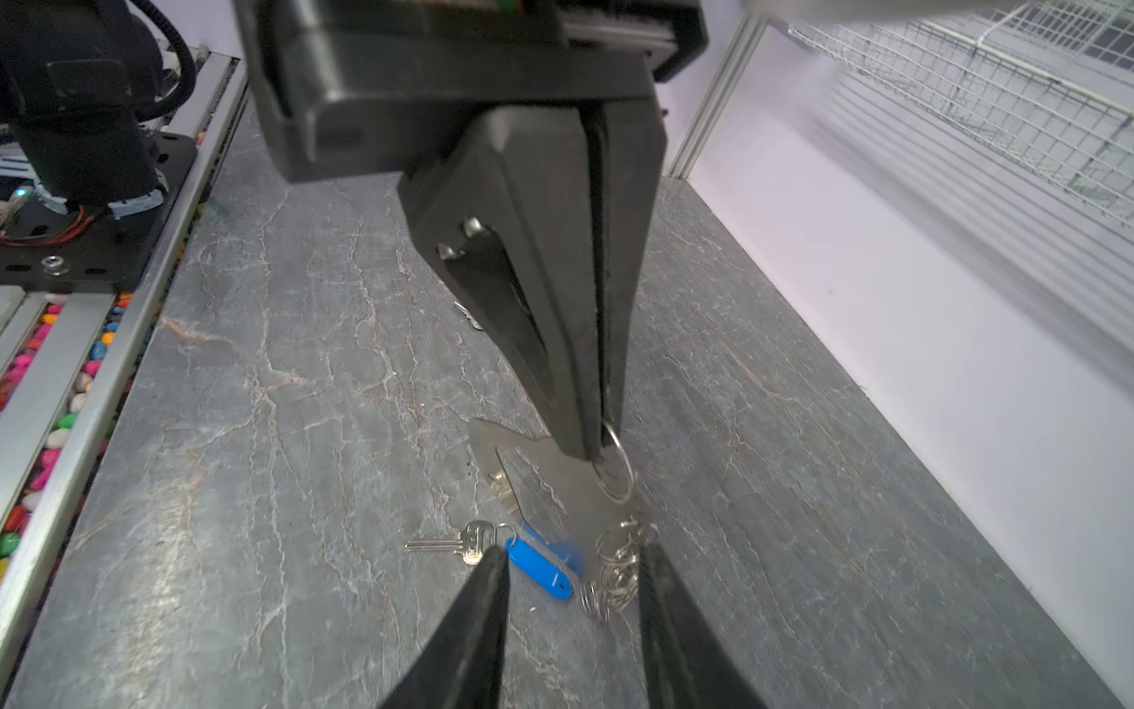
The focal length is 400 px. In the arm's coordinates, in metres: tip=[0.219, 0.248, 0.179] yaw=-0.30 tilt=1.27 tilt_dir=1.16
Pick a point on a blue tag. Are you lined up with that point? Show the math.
Blue tag: at (538, 568)
Spot straight below the gripper: (465, 677)
Error right in the picture ≈ 0.036 m
Error up in the picture ≈ 0.051 m
Picture right, in the arm's axes = (cos(yaw), sin(yaw)) = (cos(-0.30), sin(-0.30)) = (0.955, -0.296)
Picture up, in the arm's axes = (-sin(yaw), cos(yaw)) = (0.296, 0.955)
Move = error right × picture right + error up × picture up = 0.036 × (0.955, -0.296) + 0.051 × (0.296, 0.955) = (0.049, 0.038) m
Target = tip + move = (0.219, 0.248) + (0.049, 0.038) = (0.268, 0.286) m
Distance to move = √(0.049² + 0.038²) = 0.062 m
Lined up (within 0.02 m)? 0.062 ≥ 0.02, so no
